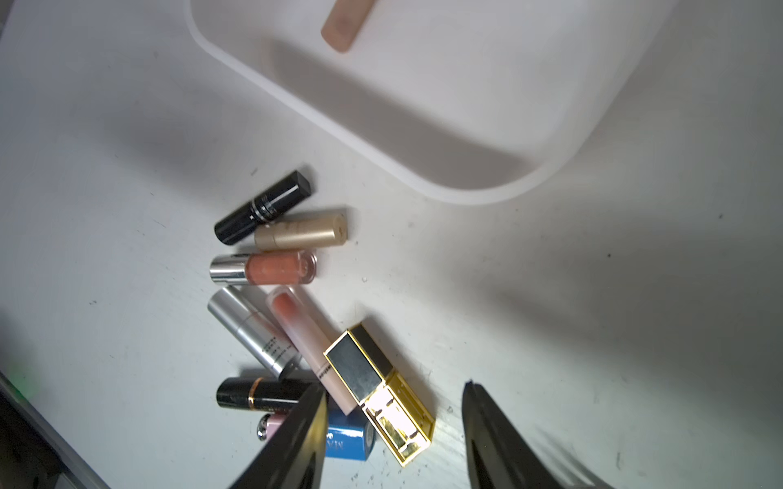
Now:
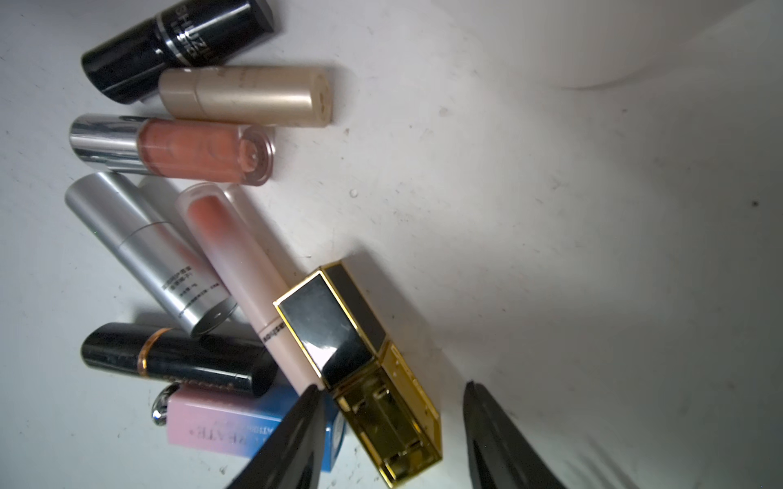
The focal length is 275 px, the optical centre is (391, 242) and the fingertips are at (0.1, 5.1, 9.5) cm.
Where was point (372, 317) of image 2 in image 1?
[383, 356]
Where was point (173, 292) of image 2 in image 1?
[268, 353]
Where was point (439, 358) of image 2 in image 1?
[429, 381]
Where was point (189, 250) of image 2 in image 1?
[273, 327]
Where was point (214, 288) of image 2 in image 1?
[289, 348]
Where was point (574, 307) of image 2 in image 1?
[509, 336]
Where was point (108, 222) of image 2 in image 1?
[230, 316]
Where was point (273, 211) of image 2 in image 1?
[318, 296]
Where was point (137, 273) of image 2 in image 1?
[246, 344]
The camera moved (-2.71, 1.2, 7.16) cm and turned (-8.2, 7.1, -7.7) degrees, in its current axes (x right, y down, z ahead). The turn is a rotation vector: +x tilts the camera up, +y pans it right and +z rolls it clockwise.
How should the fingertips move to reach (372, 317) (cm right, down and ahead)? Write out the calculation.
Match in image 1: (383, 356)
Lens distortion: small
Corrected for the turn = (383, 356) rotated by (8.2, -7.1, 7.7) degrees = (338, 309)
Shift in x = 338 − 372 = -34 px
Pixels from centre = 338 − 391 = -53 px
Depth = (focal length × move right − pixels from centre × move ahead) ÷ shift = (275 × (-2.71) − (-53) × 7.16) ÷ (-34) = (-745.25 − (-379.48)) ÷ (-34) = -365.77 ÷ (-34) = 10.8 cm
Right of the camera ≈ -0.7 cm
Down from the camera ≈ 2.8 cm
Offset = (right, down, depth) − fingertips = (-0.7, 2.8, 10.8) − (0.1, 5.1, 9.5) = (-0.8, -2.3, 1.3) cm
Is that point where the fingertips would close? no
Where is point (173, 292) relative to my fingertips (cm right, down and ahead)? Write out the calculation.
Match in image 1: (268, 353)
Lens distortion: small
Corrected for the turn = (268, 353) rotated by (8.2, -7.1, 7.7) degrees = (219, 296)
Shift in x = 219 − 173 = 46 px
Pixels from centre = 219 − 391 = -172 px
Depth = (focal length × move right − pixels from centre × move ahead) ÷ shift = (275 × (-2.71) − (-172) × 7.16) ÷ 46 = (-745.25 − (-1231.52)) ÷ 46 = 486.27 ÷ 46 = 10.6 cm
Right of the camera = (x − centre x) × depth ÷ focal length = (173 − 391) × 10.6 ÷ 275 = -8.4 cm
Down from the camera = (y − centre y) × depth ÷ focal length = (292 − 242) × 10.6 ÷ 275 = 1.9 cm
Offset = (right, down, depth) − fingertips = (-8.4, 1.9, 10.6) − (0.1, 5.1, 9.5) = (-8.5, -3.2, 1.1) cm
Is that point where the fingertips would close? no
